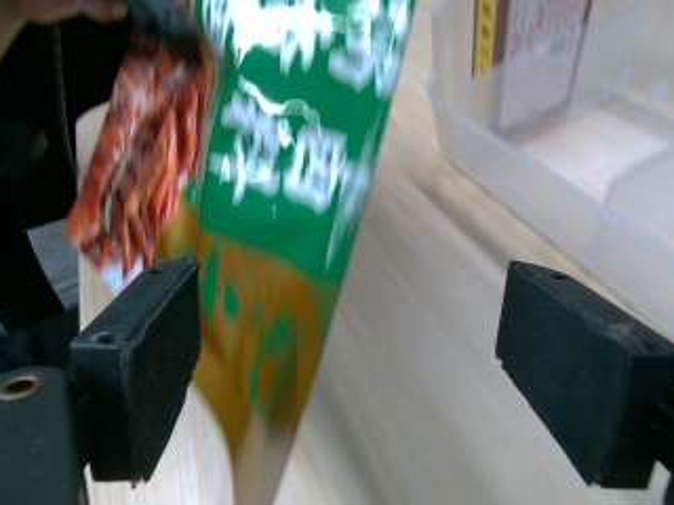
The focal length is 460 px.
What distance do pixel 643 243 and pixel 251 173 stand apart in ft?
0.503

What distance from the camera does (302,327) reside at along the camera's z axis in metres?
0.138

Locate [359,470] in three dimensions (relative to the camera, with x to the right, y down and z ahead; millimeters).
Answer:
(9, 91, 192)

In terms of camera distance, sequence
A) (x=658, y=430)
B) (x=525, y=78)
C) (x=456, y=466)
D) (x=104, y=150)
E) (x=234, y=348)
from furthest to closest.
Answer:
1. (x=525, y=78)
2. (x=104, y=150)
3. (x=456, y=466)
4. (x=234, y=348)
5. (x=658, y=430)

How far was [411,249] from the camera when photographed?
0.266 metres

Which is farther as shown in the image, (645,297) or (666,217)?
(666,217)

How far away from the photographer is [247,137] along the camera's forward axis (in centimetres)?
14.3

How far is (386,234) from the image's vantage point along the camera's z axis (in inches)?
10.95

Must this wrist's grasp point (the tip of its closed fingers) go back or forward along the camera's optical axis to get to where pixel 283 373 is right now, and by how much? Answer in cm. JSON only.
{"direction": "forward", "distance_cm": 2.8}

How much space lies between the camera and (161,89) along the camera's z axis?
7.58 inches

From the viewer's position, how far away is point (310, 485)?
7.53 inches

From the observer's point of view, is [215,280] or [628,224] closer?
[215,280]

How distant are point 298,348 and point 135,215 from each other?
106 millimetres

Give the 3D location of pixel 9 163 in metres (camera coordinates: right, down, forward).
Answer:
(-0.259, -0.071, 0.343)

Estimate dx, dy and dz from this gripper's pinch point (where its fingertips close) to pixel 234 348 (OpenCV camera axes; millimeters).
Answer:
(-34, 25, 34)

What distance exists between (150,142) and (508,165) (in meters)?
0.173

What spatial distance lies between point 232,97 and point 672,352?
128 millimetres

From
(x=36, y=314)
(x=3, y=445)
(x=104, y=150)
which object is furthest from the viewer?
(x=36, y=314)

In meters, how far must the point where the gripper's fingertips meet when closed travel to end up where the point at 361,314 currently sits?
0.134

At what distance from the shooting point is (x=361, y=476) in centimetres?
19.0

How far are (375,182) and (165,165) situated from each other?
160 mm

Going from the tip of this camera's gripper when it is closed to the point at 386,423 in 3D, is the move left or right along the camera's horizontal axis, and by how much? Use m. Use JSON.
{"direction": "right", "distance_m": 0.021}

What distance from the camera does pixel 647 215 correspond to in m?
0.216

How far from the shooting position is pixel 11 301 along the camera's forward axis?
443 mm

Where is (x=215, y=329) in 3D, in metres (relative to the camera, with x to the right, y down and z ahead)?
(-0.040, 0.026, 0.150)

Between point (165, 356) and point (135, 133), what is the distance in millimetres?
158

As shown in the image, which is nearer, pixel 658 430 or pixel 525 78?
pixel 658 430
